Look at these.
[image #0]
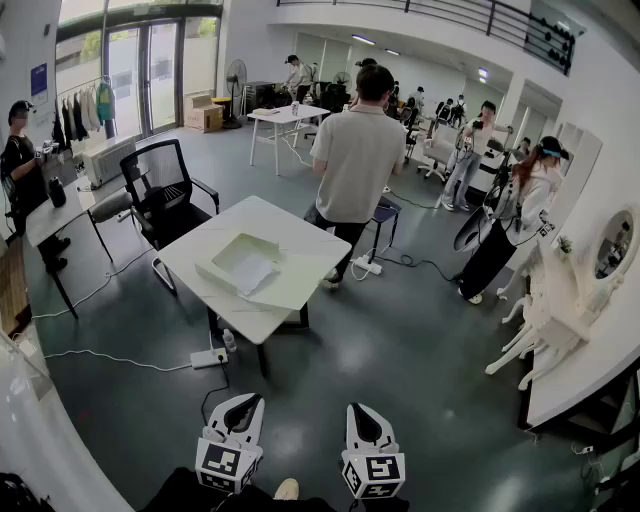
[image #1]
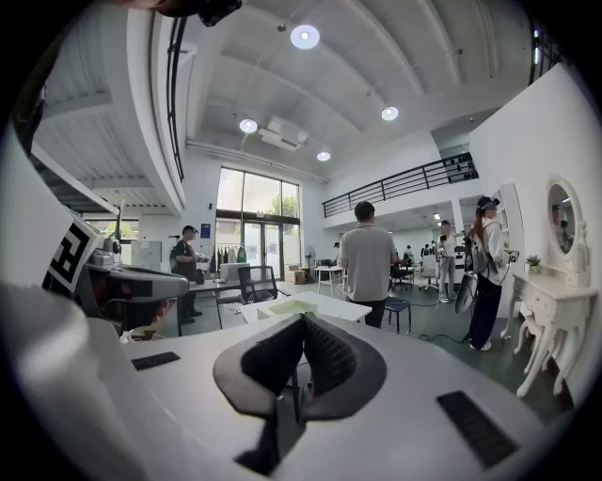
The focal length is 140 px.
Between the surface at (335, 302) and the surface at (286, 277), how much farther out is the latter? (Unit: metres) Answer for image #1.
4.96 m

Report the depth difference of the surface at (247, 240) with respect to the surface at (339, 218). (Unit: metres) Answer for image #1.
-1.16 m

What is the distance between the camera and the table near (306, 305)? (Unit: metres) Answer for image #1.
0.99 m

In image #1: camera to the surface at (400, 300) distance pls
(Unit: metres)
1.77 m

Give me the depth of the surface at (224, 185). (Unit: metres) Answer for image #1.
5.01 m

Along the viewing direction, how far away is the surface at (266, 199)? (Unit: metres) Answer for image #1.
6.10 m

